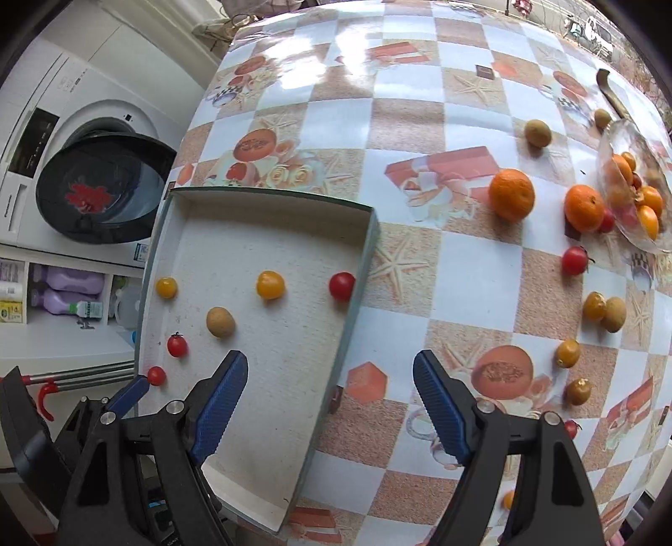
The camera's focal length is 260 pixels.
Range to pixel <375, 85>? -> Pixel <375, 85> sits about 19.1 cm away.
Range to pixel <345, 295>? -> Pixel <345, 295> sits about 17.0 cm away.
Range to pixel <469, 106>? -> Pixel <469, 106> sits about 16.4 cm away.
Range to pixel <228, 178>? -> Pixel <228, 178> sits about 23.0 cm away.
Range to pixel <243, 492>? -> Pixel <243, 492> sits about 19.3 cm away.
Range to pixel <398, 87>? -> Pixel <398, 87> sits about 18.4 cm away.
